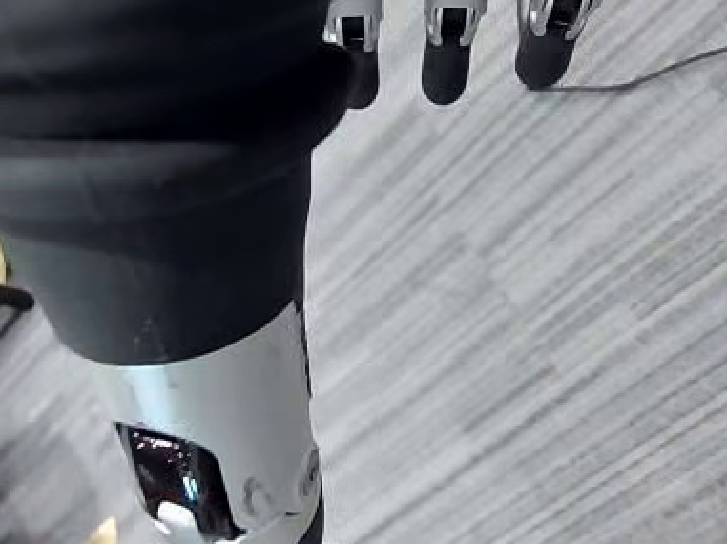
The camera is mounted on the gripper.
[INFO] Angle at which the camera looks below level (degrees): 49
